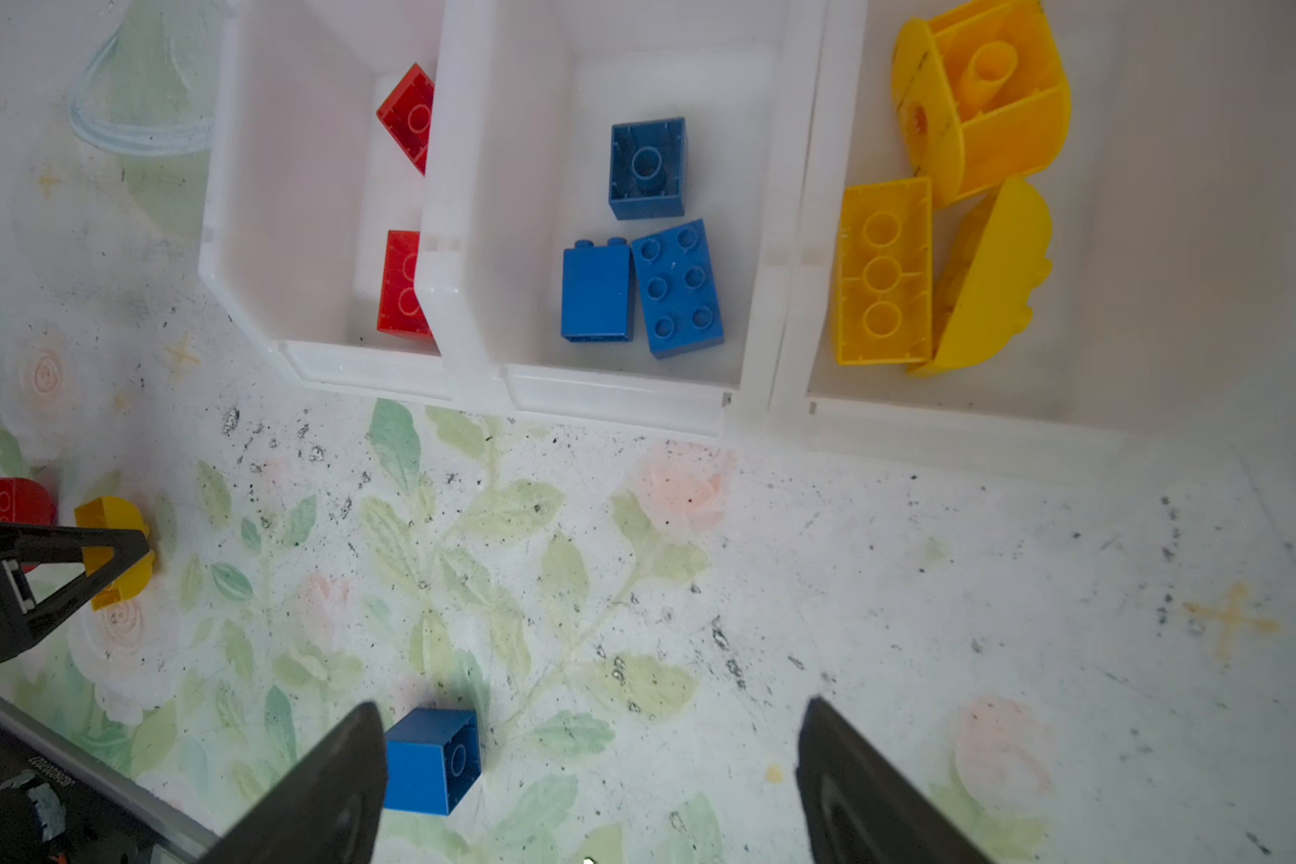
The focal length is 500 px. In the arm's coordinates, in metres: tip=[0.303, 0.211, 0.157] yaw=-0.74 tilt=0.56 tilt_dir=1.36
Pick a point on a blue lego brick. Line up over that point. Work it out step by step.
Blue lego brick: pixel (646, 144)
Spot straight below the gripper: (687, 556)
Error right in the image ≈ -0.017 m
Error up in the image ≈ 0.173 m
Image right, in the arm's axes = (cos(yaw), sin(yaw)) = (cos(-0.74), sin(-0.74)) = (0.738, -0.674)
Image up, in the arm's axes = (-sin(yaw), cos(yaw)) = (0.674, 0.738)
Move = error right × image right + error up × image up = -0.017 × (0.738, -0.674) + 0.173 × (0.674, 0.738) = (0.104, 0.139) m
Target = tip + move = (0.303, 0.211) + (0.104, 0.139) = (0.407, 0.350) m
Length of the move = √(0.104² + 0.139²) = 0.174 m
Lined up before moving (within 0.02 m)? 0.174 ≥ 0.02, so no
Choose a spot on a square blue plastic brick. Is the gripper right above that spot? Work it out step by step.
Square blue plastic brick: pixel (433, 741)
Spot straight below the gripper: (687, 556)
Error right in the image ≈ -0.116 m
Error up in the image ≈ -0.085 m
Image right, in the arm's axes = (cos(yaw), sin(yaw)) = (cos(-0.74), sin(-0.74)) = (0.738, -0.674)
Image up, in the arm's axes = (-sin(yaw), cos(yaw)) = (0.674, 0.738)
Move = error right × image right + error up × image up = -0.116 × (0.738, -0.674) + (-0.085) × (0.674, 0.738) = (-0.143, 0.015) m
Target = tip + move = (0.303, 0.211) + (-0.143, 0.015) = (0.160, 0.226) m
Length of the move = √((-0.143)² + 0.015²) = 0.144 m
Lined up (within 0.02 m)? 0.144 ≥ 0.02, so no
